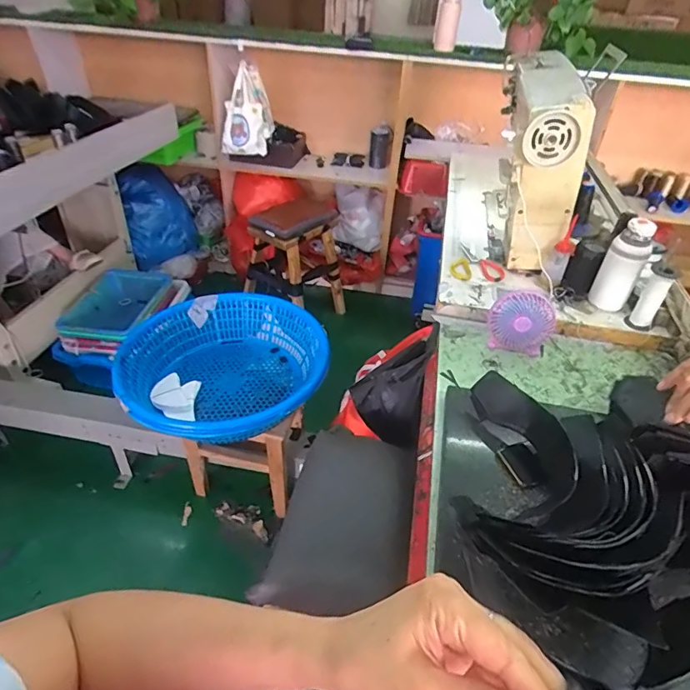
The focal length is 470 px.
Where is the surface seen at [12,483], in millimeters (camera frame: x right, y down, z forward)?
(-1111, 463, 1570)

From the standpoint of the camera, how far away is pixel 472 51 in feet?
6.065

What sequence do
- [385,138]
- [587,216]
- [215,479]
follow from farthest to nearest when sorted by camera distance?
[385,138]
[215,479]
[587,216]

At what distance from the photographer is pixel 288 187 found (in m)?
2.313

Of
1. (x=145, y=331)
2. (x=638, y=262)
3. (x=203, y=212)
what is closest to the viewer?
(x=638, y=262)

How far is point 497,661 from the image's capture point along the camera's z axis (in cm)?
22.3

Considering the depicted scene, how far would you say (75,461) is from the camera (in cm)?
159.2

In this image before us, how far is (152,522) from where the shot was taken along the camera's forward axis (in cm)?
147.5

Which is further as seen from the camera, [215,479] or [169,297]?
[169,297]

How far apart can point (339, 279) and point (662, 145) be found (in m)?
1.526

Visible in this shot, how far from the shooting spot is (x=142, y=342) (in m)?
1.319

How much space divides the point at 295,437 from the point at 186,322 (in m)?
0.467

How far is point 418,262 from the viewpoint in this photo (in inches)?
87.59

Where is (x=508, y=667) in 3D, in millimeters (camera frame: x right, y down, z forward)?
(77, 151, 220)

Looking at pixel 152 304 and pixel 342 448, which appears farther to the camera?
pixel 152 304

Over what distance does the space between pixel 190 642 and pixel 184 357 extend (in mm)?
1149

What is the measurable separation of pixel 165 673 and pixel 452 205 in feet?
5.059

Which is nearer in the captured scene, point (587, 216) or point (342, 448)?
point (342, 448)

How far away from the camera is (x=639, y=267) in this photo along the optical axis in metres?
1.041

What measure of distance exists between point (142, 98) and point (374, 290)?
147.3cm

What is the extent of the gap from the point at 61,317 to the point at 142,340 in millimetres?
737

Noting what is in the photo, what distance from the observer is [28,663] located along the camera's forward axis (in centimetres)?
28.7

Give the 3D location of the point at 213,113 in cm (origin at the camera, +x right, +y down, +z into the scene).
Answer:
(-63.2, -111.3, 226.5)
